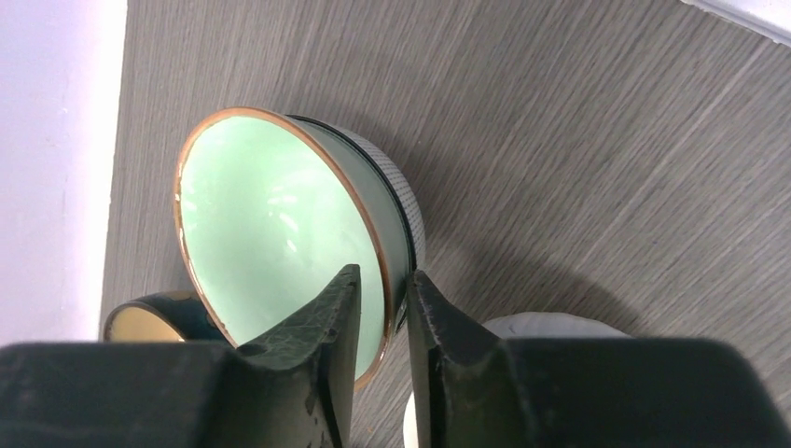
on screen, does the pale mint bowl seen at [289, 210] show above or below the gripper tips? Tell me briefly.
The pale mint bowl seen at [289, 210] appears above the gripper tips in the image.
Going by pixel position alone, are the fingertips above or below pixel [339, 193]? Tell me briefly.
The fingertips appear below pixel [339, 193] in the 2D image.
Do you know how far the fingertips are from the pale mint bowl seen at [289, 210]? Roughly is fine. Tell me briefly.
Close to 7 centimetres.
